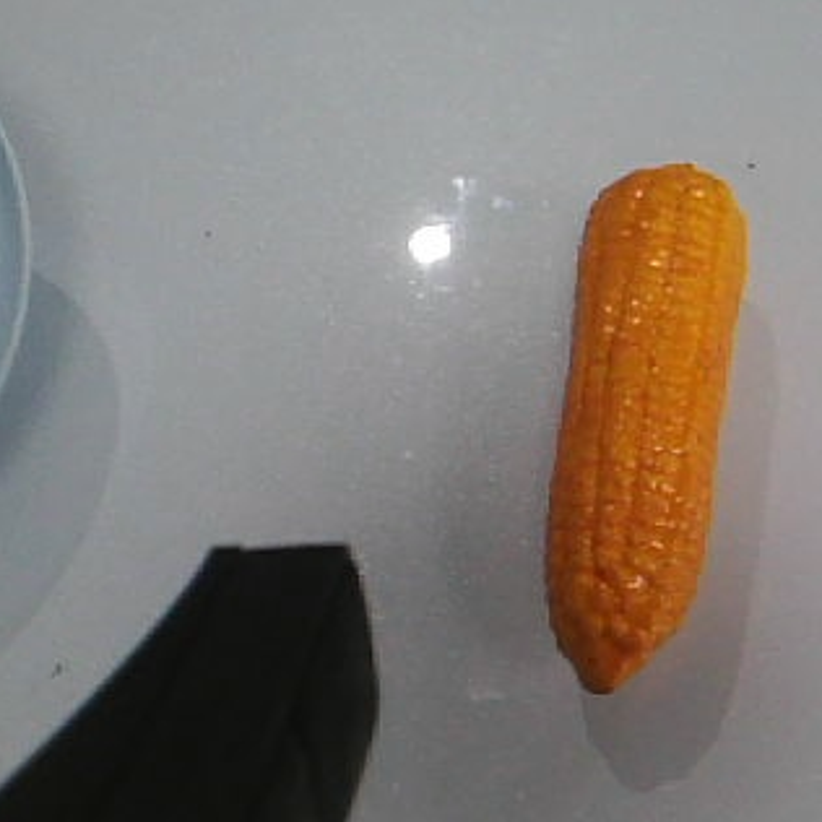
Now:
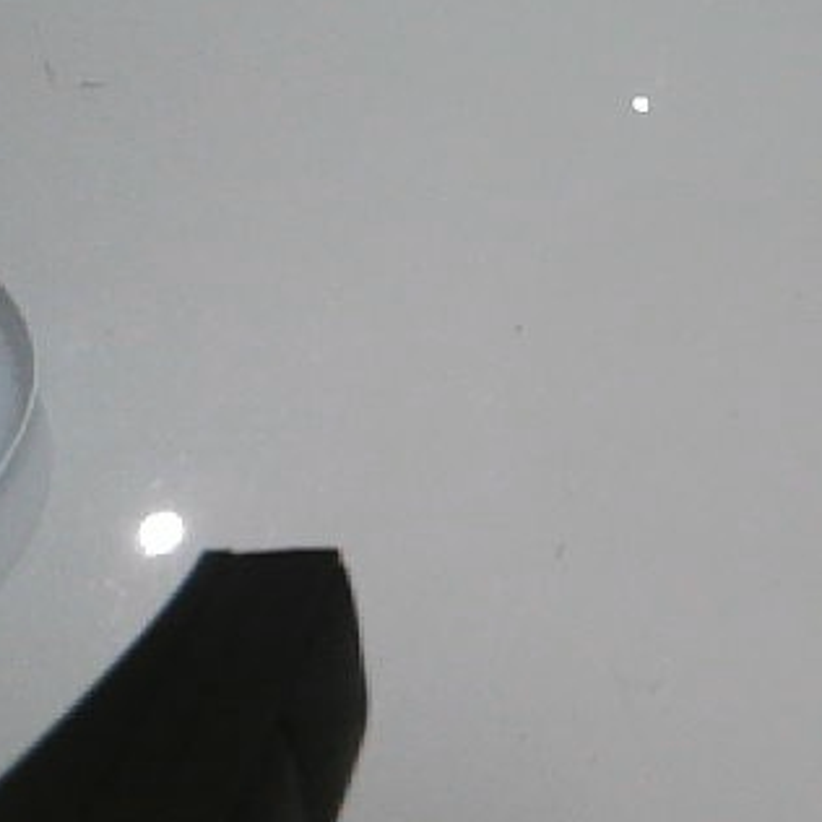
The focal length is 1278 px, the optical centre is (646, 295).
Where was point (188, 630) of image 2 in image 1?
on the gripper
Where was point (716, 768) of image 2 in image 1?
out of view
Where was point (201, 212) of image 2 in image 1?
[307, 38]
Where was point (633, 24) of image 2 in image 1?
out of view
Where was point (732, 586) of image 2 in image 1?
out of view
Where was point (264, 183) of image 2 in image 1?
out of view
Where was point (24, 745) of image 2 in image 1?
out of view
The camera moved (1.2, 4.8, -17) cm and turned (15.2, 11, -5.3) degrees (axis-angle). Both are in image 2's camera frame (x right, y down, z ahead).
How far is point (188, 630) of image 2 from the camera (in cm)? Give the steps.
Same point in image 1: it moves with the camera, so can't triangulate
Depth ≈ 10.0 cm
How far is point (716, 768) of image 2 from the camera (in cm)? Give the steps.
Same point in image 1: out of view, so can't triangulate
Depth ≈ 43.3 cm
